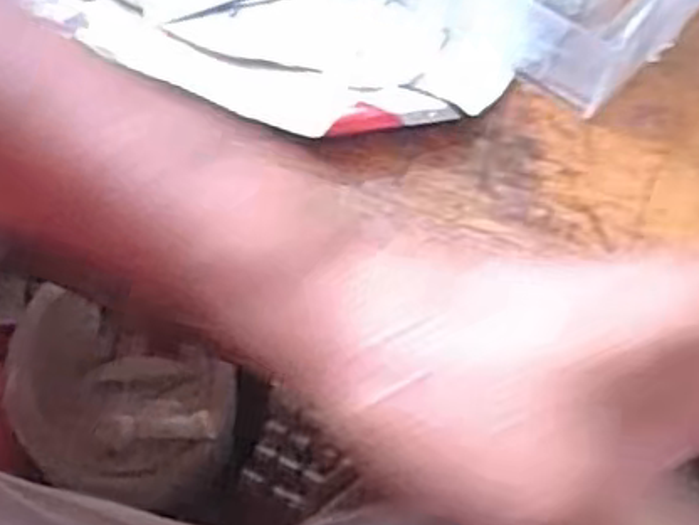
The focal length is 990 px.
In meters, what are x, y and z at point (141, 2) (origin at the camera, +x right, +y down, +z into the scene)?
(-0.090, -0.112, 0.408)

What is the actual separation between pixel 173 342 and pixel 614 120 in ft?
2.073

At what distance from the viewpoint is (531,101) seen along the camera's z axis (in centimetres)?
39.8

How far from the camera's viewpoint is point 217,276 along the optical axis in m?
0.229

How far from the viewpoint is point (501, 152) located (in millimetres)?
384

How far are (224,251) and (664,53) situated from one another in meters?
0.257

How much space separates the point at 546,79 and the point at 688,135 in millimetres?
54

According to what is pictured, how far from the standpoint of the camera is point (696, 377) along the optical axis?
203mm

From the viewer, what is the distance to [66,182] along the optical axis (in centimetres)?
25.0

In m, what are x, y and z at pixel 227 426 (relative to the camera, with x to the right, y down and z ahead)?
(-0.122, 0.153, 0.962)

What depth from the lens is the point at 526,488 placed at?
199 millimetres

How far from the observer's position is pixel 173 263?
0.234 metres

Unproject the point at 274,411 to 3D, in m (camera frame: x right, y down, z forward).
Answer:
(-0.083, 0.146, 1.026)

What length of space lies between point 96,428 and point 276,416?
0.205 meters

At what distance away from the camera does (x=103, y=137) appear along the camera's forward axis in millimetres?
242

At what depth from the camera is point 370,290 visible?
0.224 m
